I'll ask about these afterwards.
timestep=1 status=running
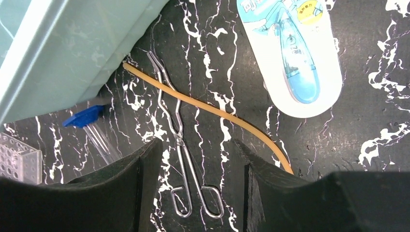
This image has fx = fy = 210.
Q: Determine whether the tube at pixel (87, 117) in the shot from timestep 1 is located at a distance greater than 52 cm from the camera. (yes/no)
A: no
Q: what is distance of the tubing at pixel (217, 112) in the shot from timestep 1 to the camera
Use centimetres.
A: around 25.3 cm
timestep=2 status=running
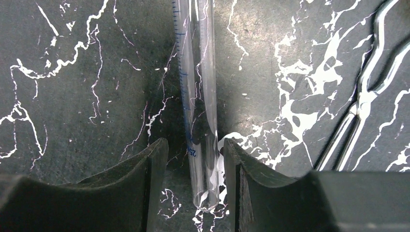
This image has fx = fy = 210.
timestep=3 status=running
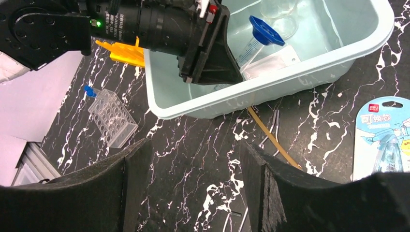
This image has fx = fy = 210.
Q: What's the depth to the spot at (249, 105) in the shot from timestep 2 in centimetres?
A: around 14.4 cm
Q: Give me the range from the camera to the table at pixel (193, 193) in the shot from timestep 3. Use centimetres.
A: around 40.0 cm
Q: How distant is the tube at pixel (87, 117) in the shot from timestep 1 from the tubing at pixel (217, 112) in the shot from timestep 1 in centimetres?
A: around 18.5 cm
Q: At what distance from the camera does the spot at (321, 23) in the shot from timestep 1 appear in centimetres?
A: around 20.1 cm
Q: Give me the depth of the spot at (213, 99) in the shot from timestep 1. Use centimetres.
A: around 25.8 cm
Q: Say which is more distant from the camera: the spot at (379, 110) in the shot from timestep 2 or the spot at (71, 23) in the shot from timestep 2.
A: the spot at (379, 110) in the shot from timestep 2
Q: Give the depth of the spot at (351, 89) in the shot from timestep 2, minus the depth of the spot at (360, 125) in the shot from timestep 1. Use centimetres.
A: -6.9 cm
